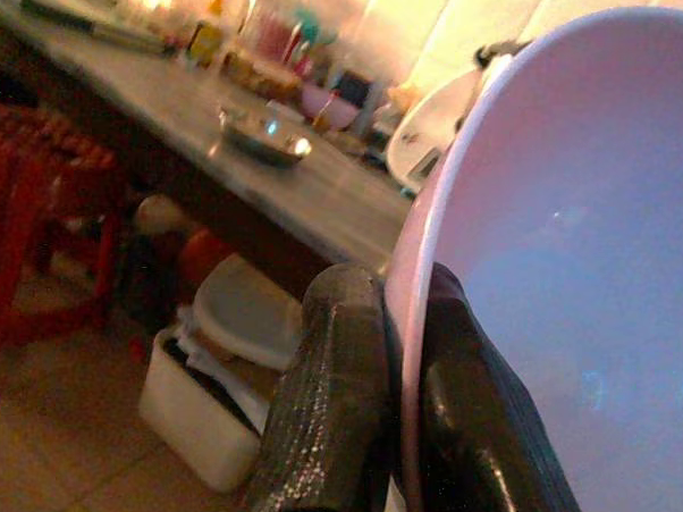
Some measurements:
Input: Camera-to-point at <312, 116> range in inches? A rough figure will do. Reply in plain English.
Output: The estimated depth of the point at <312, 116> from the camera is 40 in.
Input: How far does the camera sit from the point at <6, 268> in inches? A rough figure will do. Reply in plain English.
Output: The distance between the camera and the point at <6, 268> comes out to 33 in.
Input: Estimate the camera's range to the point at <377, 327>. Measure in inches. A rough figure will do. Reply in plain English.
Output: Looking through the camera, the point at <377, 327> is about 3 in away.
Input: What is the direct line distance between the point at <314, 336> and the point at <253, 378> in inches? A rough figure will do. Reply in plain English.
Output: The estimated distance from the point at <253, 378> to the point at <314, 336> is 34 in.
